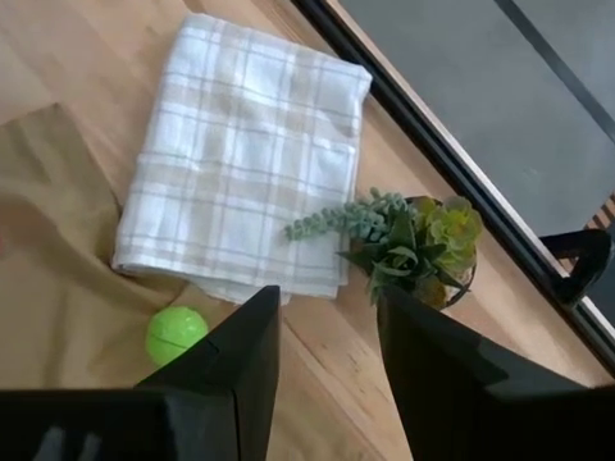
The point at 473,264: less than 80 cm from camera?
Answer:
Yes.
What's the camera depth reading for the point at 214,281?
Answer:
Approximately 36.4 cm.
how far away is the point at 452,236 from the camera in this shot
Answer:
Approximately 35.4 cm.
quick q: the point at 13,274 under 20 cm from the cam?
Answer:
No.
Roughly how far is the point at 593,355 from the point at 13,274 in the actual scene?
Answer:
Approximately 58.6 cm.
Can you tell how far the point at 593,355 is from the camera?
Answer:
Approximately 46.7 cm.
